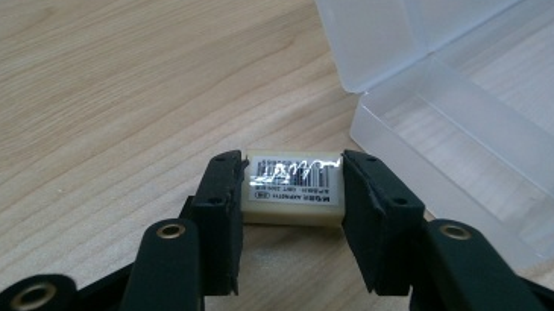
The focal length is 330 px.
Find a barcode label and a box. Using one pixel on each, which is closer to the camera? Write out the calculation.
Barcode label: pixel (289, 179), depth ≈ 9.3 cm
Box: pixel (487, 49), depth ≈ 16.3 cm
Compare the depths: 9.3 < 16.3
Answer: barcode label
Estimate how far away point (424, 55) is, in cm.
13.4
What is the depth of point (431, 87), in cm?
14.9
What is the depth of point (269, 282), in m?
0.102
